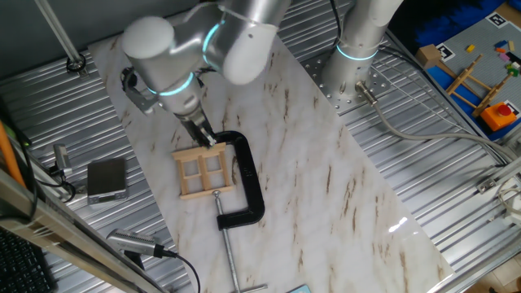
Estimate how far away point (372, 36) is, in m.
0.996
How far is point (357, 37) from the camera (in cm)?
100.8
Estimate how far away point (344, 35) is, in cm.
103.5
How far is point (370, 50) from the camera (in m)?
1.051
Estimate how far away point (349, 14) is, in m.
0.990
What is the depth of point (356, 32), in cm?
99.8
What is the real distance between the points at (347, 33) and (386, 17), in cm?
11.3
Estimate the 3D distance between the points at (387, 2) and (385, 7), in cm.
1.8
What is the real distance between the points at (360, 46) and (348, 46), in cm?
3.3
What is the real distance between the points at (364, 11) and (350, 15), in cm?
5.6
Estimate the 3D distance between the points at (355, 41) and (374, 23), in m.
0.079
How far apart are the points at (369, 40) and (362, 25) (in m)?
0.056
